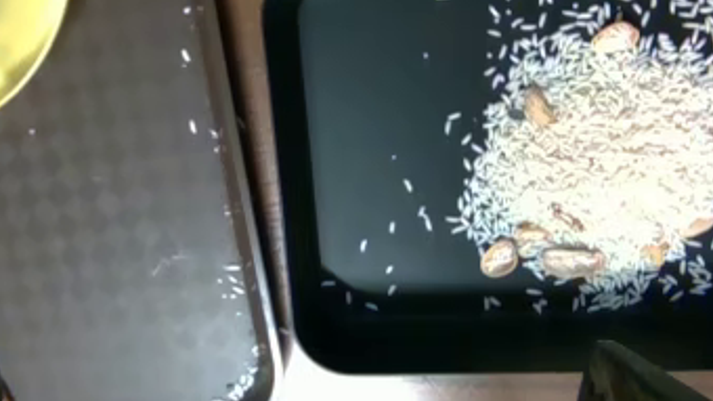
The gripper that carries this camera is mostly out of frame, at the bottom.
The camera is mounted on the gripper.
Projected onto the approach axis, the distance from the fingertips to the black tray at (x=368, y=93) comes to 9 inches.
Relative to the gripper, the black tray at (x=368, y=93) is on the right.
